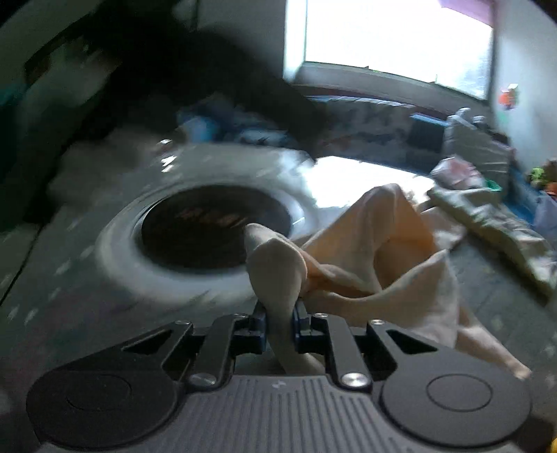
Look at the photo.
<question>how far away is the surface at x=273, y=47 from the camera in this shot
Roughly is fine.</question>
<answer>Roughly 164 centimeters.</answer>
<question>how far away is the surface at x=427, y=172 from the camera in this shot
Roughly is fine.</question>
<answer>Roughly 152 centimeters.</answer>
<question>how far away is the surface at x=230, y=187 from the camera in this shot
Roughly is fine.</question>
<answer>Roughly 44 centimeters.</answer>
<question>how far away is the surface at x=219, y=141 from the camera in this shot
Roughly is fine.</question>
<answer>Roughly 171 centimeters.</answer>
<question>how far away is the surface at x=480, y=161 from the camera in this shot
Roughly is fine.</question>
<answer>Roughly 136 centimeters.</answer>
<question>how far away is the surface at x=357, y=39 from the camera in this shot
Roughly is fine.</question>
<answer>Roughly 194 centimeters.</answer>
